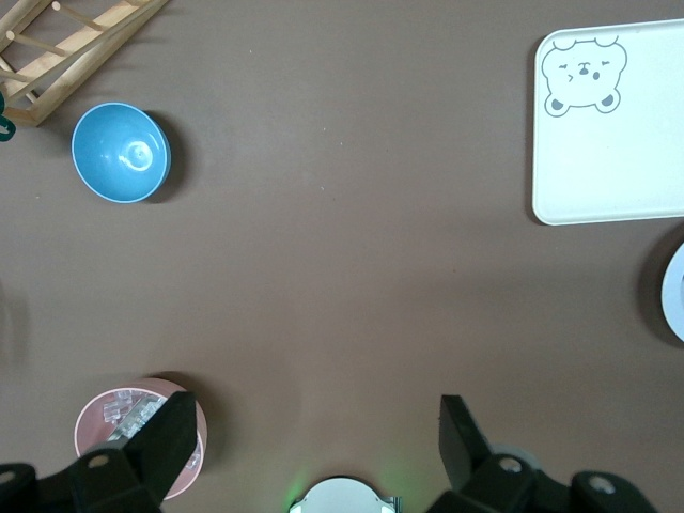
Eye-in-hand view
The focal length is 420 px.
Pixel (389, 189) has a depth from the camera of 61.9 cm.
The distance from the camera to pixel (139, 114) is 56.9 cm.
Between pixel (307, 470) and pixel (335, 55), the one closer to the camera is pixel (335, 55).
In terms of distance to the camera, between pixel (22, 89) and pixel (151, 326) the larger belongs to pixel (151, 326).
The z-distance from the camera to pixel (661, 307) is 64.4 cm.
